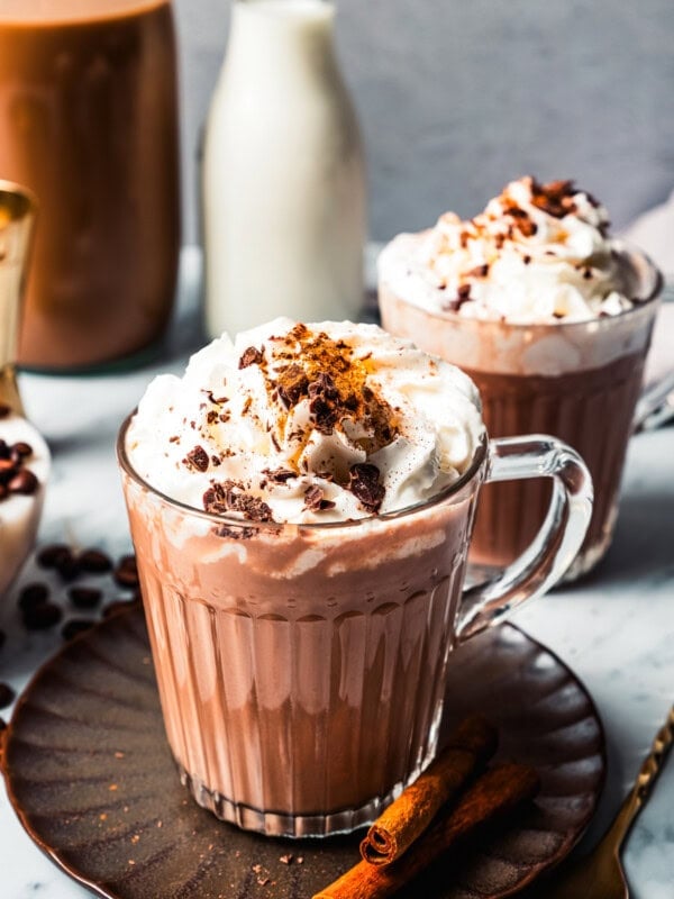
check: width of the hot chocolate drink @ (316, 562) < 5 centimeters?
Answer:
no
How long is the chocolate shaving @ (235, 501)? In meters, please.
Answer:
0.015
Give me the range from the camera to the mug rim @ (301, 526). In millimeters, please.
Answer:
433
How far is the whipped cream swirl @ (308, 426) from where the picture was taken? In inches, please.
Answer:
17.5
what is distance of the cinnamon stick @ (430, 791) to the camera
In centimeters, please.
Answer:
47.1
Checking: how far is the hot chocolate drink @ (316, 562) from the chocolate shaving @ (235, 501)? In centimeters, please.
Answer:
2.2
